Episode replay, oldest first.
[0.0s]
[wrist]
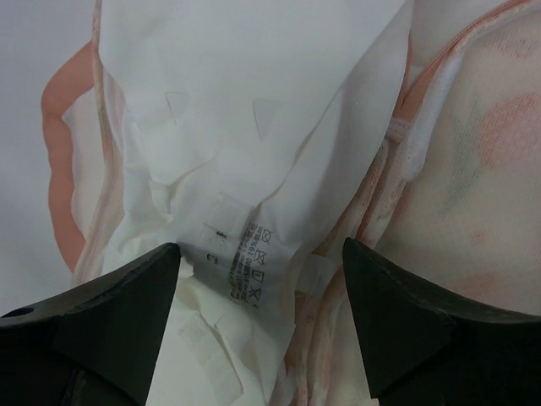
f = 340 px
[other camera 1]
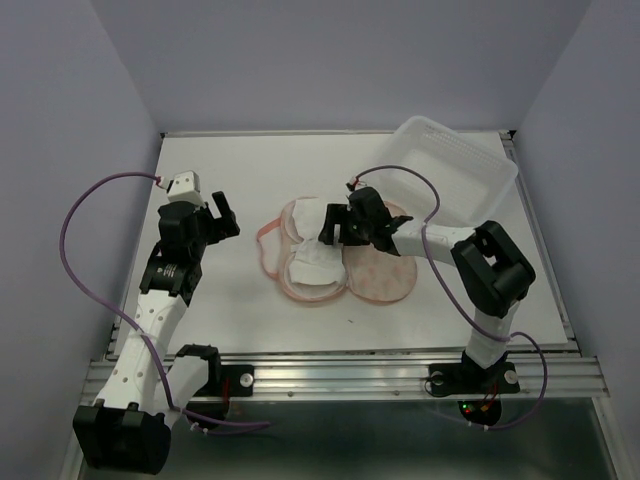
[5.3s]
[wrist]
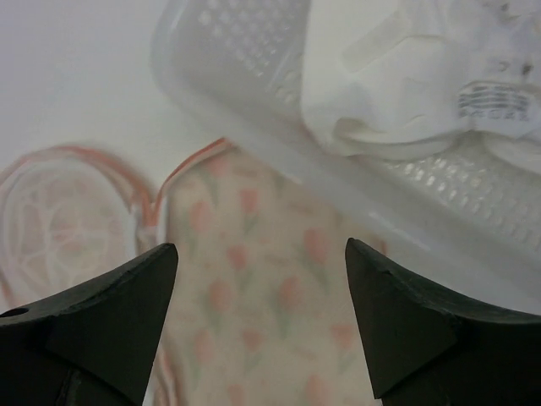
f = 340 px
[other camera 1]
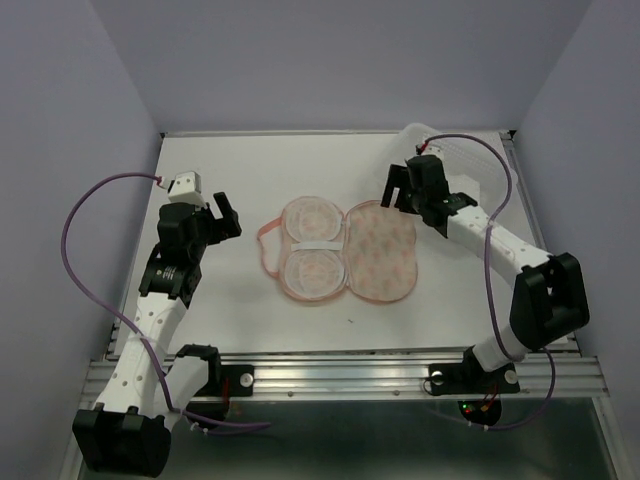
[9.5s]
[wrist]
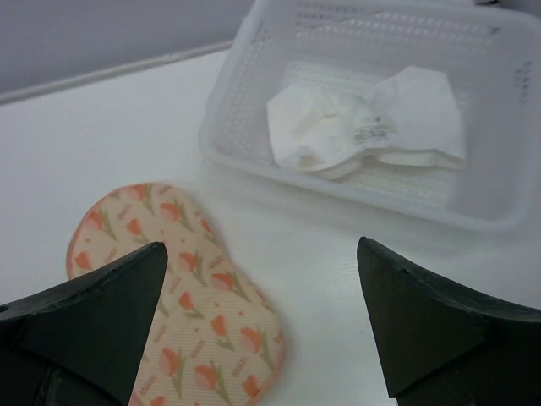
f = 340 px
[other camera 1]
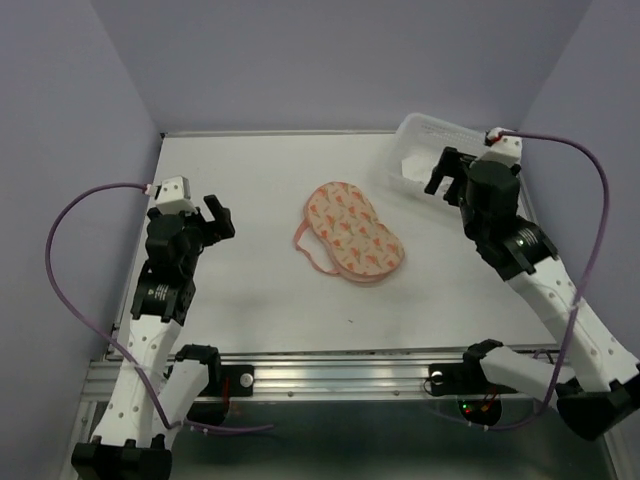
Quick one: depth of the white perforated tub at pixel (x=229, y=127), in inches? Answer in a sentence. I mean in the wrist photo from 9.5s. The range from the camera to the white perforated tub at pixel (x=229, y=127) is 16.8 inches.
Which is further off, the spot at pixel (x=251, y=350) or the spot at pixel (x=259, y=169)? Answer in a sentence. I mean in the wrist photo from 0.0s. Looking at the spot at pixel (x=251, y=350) and the spot at pixel (x=259, y=169), the one further back is the spot at pixel (x=251, y=350).
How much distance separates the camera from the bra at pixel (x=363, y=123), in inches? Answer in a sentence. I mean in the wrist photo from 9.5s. The camera is separated from the bra at pixel (x=363, y=123) by 15.6 inches.
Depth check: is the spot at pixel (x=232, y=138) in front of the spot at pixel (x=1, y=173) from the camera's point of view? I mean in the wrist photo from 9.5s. Yep.
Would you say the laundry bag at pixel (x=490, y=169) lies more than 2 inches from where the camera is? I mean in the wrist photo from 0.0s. Yep.
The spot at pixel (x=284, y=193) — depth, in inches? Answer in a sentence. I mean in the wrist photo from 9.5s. Seen from the camera, the spot at pixel (x=284, y=193) lies at a depth of 18.0 inches.
